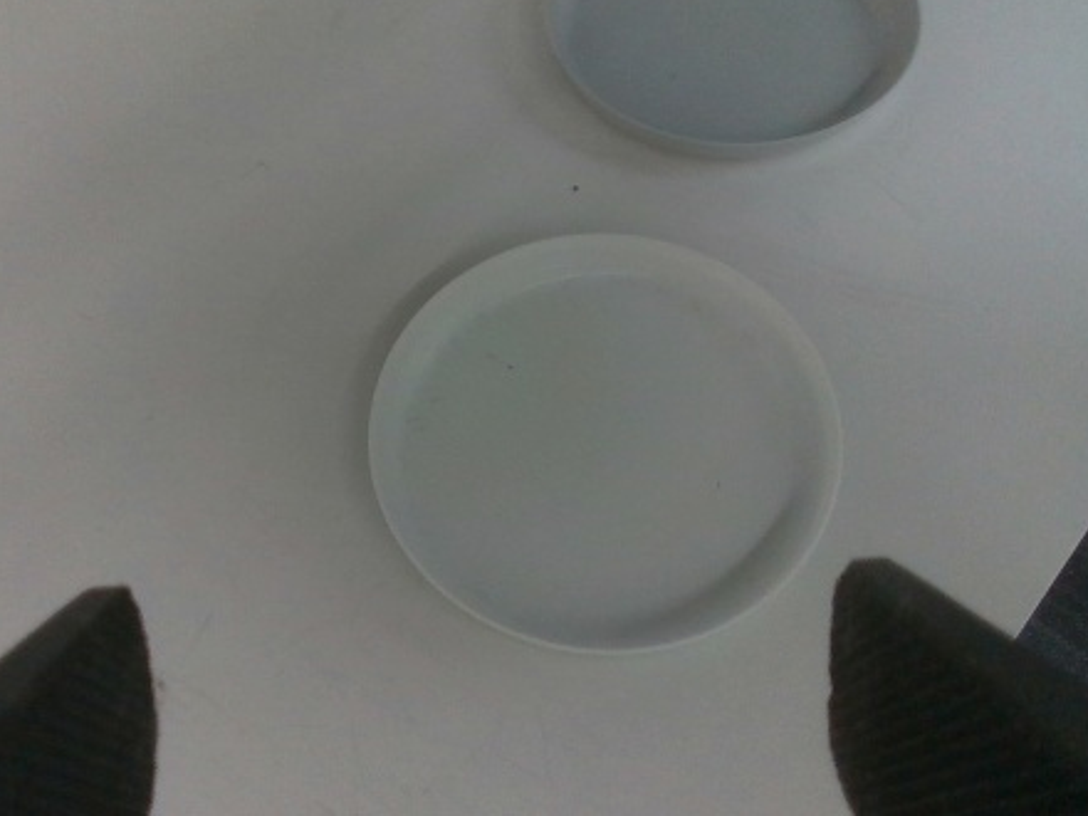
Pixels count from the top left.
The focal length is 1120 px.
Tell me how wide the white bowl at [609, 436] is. 19.3 cm.
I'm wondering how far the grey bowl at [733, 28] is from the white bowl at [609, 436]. 26.4 cm.
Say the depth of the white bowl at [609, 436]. 47.4 cm.
